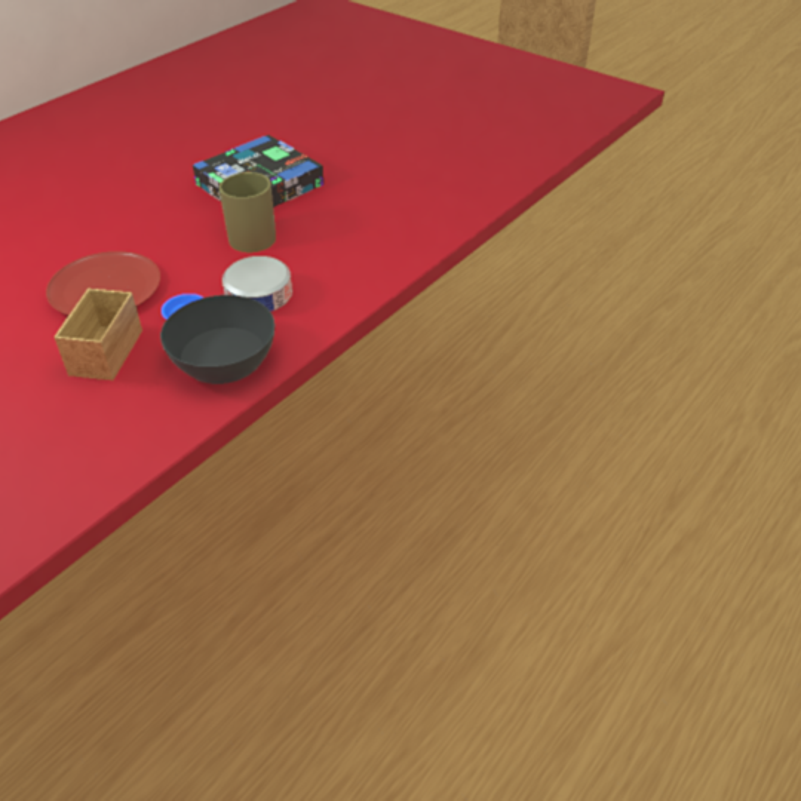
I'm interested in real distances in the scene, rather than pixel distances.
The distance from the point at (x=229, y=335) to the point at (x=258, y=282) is 8.1 cm.
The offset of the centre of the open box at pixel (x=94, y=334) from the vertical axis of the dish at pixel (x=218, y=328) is 14.3 cm.
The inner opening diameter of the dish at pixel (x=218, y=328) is 12.8 cm.
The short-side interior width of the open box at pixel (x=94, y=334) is 5.1 cm.
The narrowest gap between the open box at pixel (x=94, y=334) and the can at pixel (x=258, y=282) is 11.1 cm.
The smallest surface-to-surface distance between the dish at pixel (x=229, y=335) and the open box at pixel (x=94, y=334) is 4.9 cm.
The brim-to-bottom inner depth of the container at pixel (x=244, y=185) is 7.8 cm.
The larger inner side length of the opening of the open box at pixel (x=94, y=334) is 8.8 cm.
